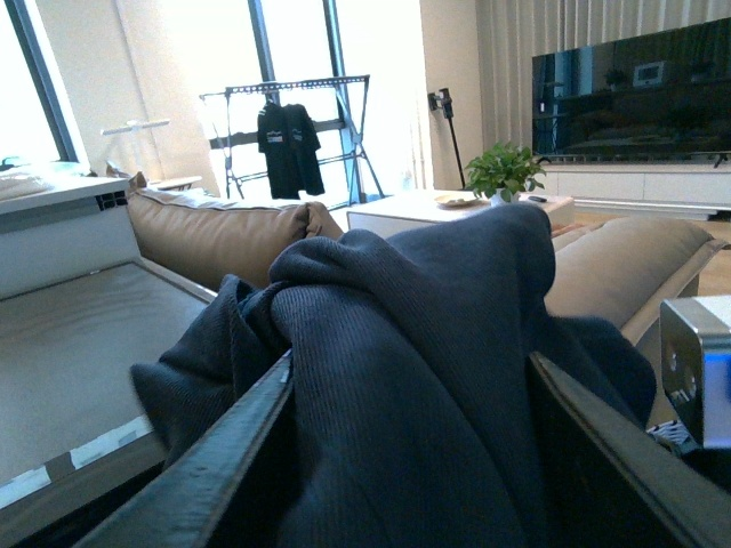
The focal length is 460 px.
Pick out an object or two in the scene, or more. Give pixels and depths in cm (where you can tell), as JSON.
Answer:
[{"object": "black shirt", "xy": [292, 144]}, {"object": "television", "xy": [627, 86]}, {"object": "tan sofa", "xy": [217, 233], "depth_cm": 78.4}, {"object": "potted plant", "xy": [504, 170]}, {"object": "clothes", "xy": [411, 377], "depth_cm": 8.2}]

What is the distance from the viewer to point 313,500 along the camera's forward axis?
0.229ft

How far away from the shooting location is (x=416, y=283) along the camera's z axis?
0.095 m

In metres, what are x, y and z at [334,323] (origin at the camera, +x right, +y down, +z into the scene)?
(-0.006, 0.008, 0.089)

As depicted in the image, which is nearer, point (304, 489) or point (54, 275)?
point (304, 489)

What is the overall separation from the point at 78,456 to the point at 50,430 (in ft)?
0.165

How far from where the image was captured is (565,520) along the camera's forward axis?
0.264 ft

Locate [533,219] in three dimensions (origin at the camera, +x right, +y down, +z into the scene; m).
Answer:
(0.047, -0.017, 0.125)

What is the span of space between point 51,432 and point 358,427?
294 millimetres

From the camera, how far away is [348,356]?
82 millimetres

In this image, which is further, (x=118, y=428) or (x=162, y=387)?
(x=118, y=428)

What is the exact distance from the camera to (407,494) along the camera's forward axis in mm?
73

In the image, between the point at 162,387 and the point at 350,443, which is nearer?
the point at 350,443

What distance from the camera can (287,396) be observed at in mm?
77

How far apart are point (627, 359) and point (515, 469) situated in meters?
0.081

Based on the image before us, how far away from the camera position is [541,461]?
0.086 metres

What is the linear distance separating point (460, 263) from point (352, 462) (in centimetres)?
5.3

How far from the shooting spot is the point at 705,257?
3.113ft
